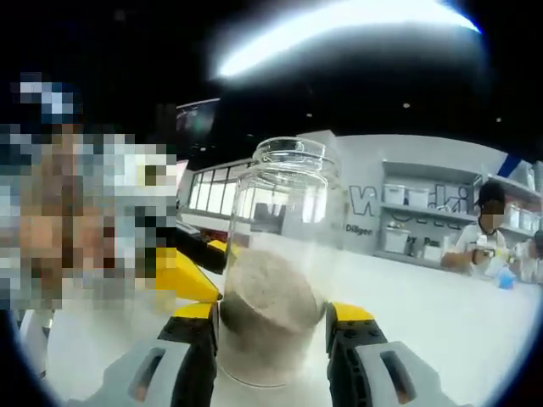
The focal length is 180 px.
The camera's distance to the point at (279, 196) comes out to 0.09 meters.
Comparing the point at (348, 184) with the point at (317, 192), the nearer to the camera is the point at (317, 192).
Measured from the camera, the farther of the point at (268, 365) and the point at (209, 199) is the point at (209, 199).
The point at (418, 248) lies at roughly 1.85 meters from the camera.
